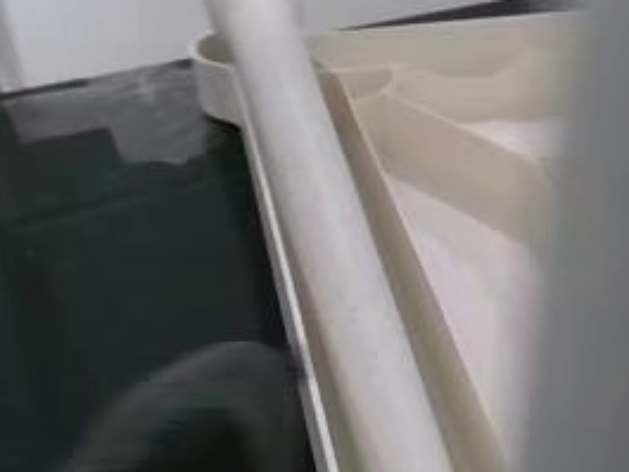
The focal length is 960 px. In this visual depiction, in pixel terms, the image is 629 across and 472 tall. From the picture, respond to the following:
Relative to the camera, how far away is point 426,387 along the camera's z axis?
331 mm

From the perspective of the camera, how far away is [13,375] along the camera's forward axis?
1.197ft

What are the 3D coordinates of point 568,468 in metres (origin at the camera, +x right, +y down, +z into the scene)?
(0.019, 0.017, 0.069)

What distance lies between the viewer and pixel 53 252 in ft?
1.40

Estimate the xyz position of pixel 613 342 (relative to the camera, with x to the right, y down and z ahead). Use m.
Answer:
(0.021, 0.008, 0.066)

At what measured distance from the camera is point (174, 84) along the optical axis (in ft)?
1.81

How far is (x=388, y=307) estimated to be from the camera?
35.6 cm

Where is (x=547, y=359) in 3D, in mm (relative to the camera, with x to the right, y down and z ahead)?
(18, 9, 72)

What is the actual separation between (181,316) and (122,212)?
0.08 m

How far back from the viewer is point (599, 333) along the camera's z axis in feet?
0.22

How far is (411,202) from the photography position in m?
0.41

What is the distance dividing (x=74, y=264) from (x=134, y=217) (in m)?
0.04

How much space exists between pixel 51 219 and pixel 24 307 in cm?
6.3

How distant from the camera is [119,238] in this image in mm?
434

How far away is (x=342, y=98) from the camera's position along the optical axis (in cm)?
47.8

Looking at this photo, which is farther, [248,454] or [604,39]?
[248,454]

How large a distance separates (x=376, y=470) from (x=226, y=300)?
128mm

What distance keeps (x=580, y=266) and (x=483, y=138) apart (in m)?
0.37

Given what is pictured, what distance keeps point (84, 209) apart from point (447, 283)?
7.02 inches
